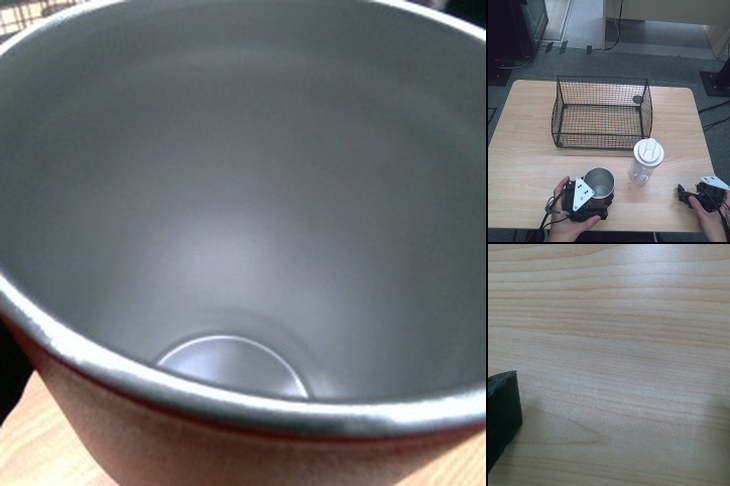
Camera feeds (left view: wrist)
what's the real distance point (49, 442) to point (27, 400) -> ~19 mm
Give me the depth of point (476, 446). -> ~176 mm
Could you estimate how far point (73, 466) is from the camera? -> ~153 mm
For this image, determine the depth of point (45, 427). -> ~160 mm
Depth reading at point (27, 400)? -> ~164 mm
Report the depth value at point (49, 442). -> ~157 mm
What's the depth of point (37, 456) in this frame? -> ~153 mm
